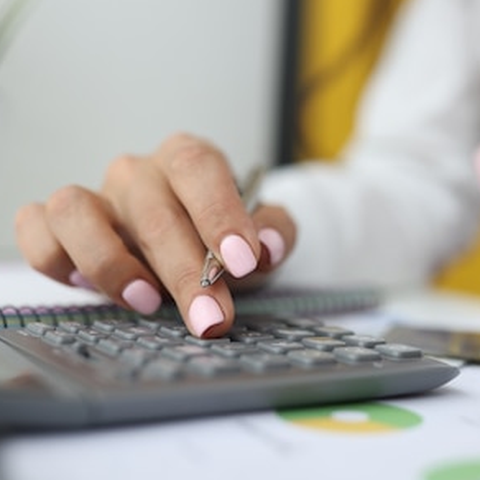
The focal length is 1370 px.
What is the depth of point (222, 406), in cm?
38.0
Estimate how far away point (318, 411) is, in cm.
39.2
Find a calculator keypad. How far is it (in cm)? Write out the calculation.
Location: (212, 355)
Opposite edges: (18, 332), (420, 352)
Size in the image = √((420 - 18)² + (352 - 332)²) = 402 px
True size ≈ 12.1 cm
Distance = focal length · true size / size in the image = 1370 · 12.1 / 402 = 41.2 cm
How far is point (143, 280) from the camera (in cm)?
48.5
